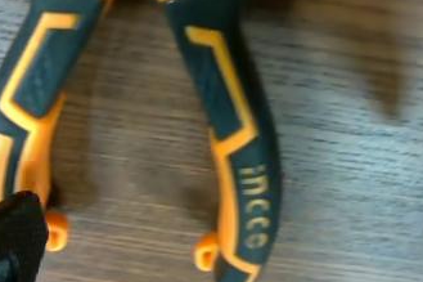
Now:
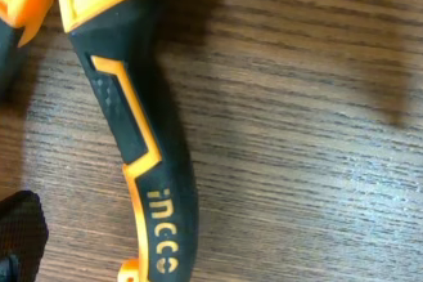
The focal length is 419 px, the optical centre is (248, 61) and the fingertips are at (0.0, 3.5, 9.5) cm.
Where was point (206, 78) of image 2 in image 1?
[290, 46]
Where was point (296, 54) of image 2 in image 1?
[387, 19]
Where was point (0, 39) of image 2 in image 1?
[85, 10]
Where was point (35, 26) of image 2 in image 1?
out of view
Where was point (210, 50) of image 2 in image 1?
[296, 16]
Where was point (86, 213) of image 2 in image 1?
[156, 188]
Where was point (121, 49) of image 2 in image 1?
[221, 18]
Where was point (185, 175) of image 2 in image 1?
[274, 150]
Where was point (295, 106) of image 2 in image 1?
[382, 74]
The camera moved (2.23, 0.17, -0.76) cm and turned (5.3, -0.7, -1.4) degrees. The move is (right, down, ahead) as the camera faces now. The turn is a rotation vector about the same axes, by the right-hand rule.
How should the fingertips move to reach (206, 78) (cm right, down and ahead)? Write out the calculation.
In image 1: (290, 46)
Lens distortion: small
Corrected for the turn = (290, 46) rotated by (-5.3, 0.7, 1.4) degrees = (295, 86)
Parallax in x = 295 − 206 = 89 px
Pixels from centre = 295 − 248 = 47 px
Depth = (focal length × move right − pixels from centre × move ahead) ÷ parallax = (419 × 2.23 − 47 × (-0.76)) ÷ 89 = (934.37 − (-35.72)) ÷ 89 = 970.09 ÷ 89 = 10.9 cm
Right of the camera = (x − centre x) × depth ÷ focal length = (206 − 248) × 10.9 ÷ 419 = -1.1 cm
Down from the camera = (y − centre y) × depth ÷ focal length = (78 − 61) × 10.9 ÷ 419 = 0.4 cm
From the fingertips = (right, down, depth) − fingertips = (-1.1, 0.4, 10.9) − (0.0, 3.5, 9.5) = (-1.1, -3.1, 1.4) cm
Would the fingertips close on that exact spot? no
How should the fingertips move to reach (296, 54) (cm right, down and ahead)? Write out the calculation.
In image 1: (387, 19)
Lens distortion: small
Corrected for the turn = (387, 19) rotated by (-5.3, 0.7, 1.4) degrees = (393, 61)
Parallax in x = 393 − 296 = 97 px
Pixels from centre = 393 − 248 = 145 px
Depth = (focal length × move right − pixels from centre × move ahead) ÷ parallax = (419 × 2.23 − 145 × (-0.76)) ÷ 97 = (934.37 − (-110.2)) ÷ 97 = 1044.57 ÷ 97 = 10.8 cm
Right of the camera = (x − centre x) × depth ÷ focal length = (296 − 248) × 10.8 ÷ 419 = 1.2 cm
Down from the camera = (y − centre y) × depth ÷ focal length = (54 − 61) × 10.8 ÷ 419 = -0.2 cm
From the fingertips = (right, down, depth) − fingertips = (1.2, -0.2, 10.8) − (0.0, 3.5, 9.5) = (1.2, -3.7, 1.3) cm
Would the fingertips close on that exact spot? no
